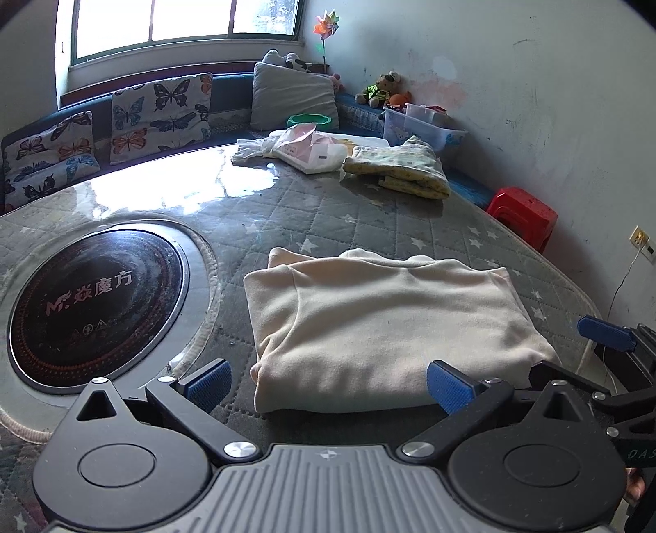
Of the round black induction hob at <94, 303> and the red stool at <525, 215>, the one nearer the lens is the round black induction hob.
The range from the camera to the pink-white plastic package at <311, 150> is 0.454 metres.
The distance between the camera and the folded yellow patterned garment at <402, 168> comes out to 0.467 metres.
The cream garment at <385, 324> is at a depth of 0.244 metres.
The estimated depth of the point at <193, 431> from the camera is 0.067 metres.
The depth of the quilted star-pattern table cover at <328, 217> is 0.395 metres.
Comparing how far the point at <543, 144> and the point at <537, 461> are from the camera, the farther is the point at <543, 144>.
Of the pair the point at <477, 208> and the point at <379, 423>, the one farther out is the point at <477, 208>.
